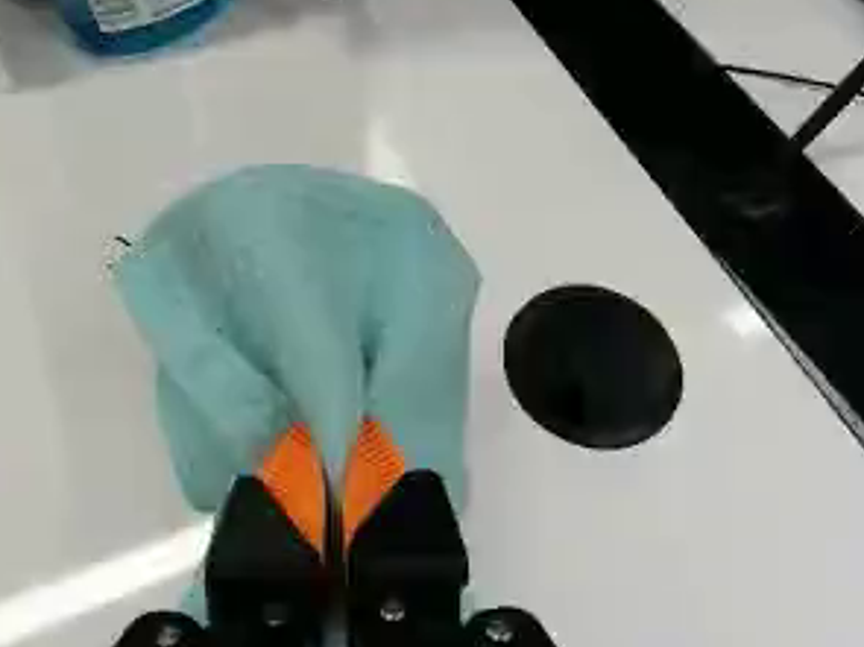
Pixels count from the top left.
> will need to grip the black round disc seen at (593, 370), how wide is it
8.8 centimeters
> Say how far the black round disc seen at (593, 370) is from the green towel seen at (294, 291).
21.3 centimeters
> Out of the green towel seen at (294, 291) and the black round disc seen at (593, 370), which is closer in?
the green towel
